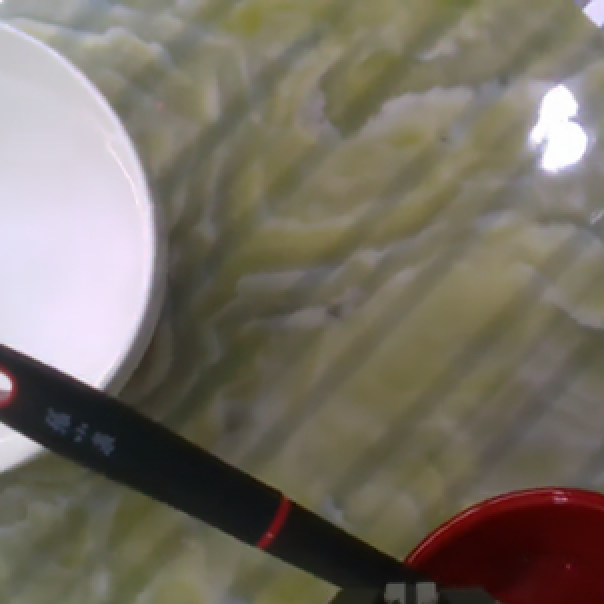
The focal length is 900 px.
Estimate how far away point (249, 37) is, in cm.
42.9
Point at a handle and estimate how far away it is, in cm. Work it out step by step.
Pixel: (49, 407)
Opposite edges: (162, 500), (191, 442)
Size in the image = √((191 − 162)² + (500 − 442)²) = 65 px
Actual size ≈ 2.3 cm
Depth = focal length × actual size / size in the image = 900 × 2.3 / 65 = 31.8 cm
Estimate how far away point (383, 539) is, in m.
0.424
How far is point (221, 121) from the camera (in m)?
0.427
